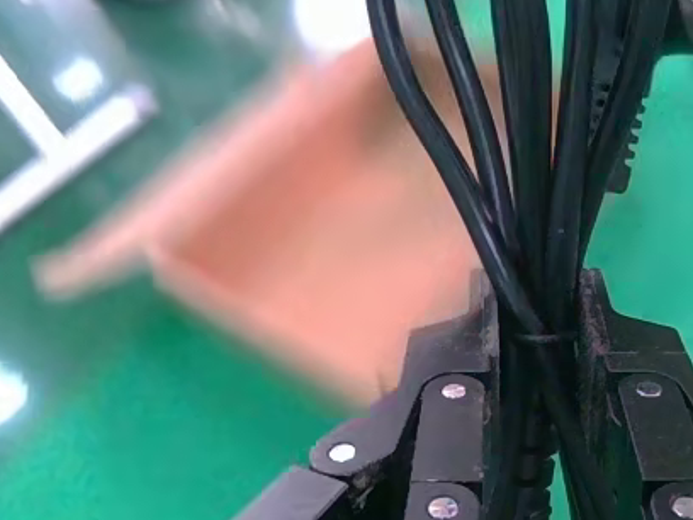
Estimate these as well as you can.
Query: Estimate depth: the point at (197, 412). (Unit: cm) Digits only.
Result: 42.2
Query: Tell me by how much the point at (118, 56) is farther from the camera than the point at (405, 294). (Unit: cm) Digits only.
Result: 148.7
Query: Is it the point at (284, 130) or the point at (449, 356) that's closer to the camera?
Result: point at (449, 356)
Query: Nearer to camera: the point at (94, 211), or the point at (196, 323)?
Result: point at (196, 323)
